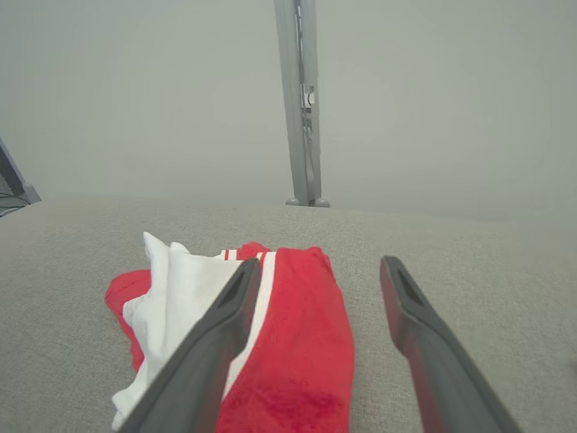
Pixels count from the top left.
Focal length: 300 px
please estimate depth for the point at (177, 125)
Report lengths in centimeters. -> The depth is 78.9 cm.
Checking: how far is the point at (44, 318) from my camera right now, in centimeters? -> 30.2 cm from the camera.
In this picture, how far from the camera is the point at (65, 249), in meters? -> The point at (65, 249) sits about 0.412 m away.
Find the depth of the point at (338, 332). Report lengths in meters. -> Maybe 0.194 m.
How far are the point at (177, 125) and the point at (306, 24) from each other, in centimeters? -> approx 40.7 cm
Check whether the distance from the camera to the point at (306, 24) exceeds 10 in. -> Yep
